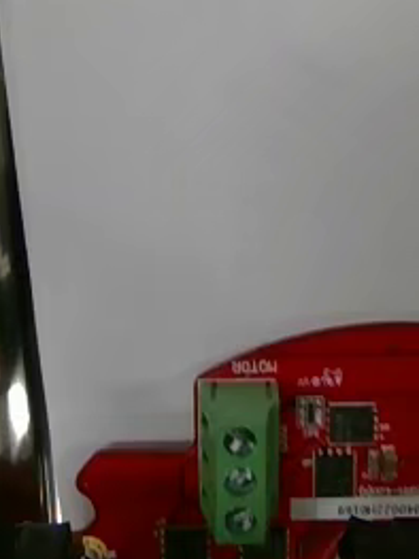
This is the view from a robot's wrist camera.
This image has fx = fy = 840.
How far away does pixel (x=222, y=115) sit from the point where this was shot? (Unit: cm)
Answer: 10 centimetres
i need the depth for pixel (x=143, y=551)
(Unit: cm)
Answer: 12 centimetres
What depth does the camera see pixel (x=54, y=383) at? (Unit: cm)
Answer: 12 centimetres
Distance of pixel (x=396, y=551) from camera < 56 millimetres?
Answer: no
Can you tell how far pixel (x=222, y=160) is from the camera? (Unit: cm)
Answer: 11 centimetres
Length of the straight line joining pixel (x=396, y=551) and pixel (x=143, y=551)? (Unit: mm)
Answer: 39 millimetres
